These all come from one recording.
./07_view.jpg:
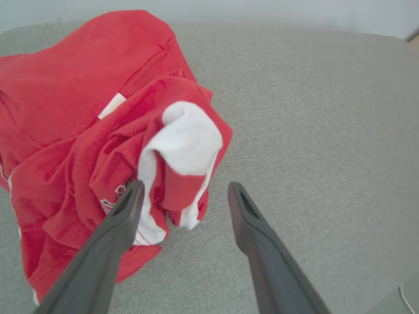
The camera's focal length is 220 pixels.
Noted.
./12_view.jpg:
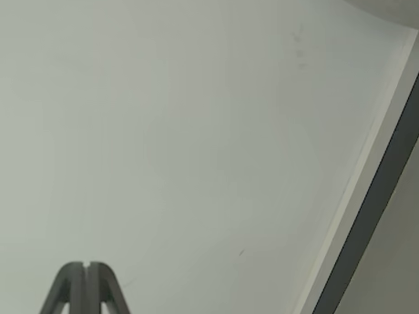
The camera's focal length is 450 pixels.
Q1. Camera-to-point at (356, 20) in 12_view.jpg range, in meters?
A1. about 0.622 metres

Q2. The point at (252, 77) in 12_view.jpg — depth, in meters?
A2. about 0.607 metres

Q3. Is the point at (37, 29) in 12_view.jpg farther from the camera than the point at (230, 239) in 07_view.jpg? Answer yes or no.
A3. yes

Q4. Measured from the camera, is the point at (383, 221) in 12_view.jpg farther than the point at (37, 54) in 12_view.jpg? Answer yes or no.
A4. yes

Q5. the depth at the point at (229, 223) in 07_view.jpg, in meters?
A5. about 0.226 metres

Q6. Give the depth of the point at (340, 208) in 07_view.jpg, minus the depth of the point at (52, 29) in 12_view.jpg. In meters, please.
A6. -0.232 metres

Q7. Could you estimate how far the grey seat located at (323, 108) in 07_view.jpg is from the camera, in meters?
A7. about 0.357 metres

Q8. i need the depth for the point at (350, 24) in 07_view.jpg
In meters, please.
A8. about 0.586 metres

